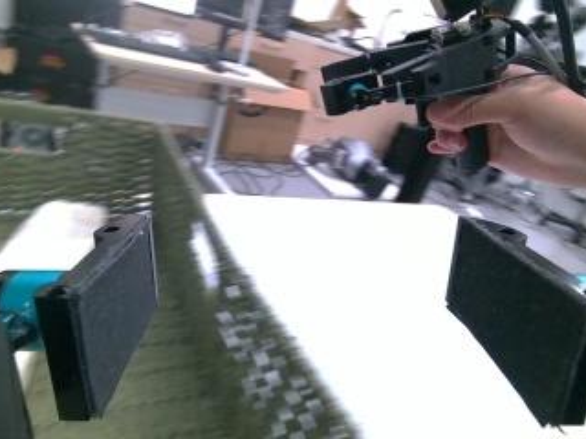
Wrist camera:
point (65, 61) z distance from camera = 2.35 metres
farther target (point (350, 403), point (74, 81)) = point (74, 81)
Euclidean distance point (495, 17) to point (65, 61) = 2.73 metres
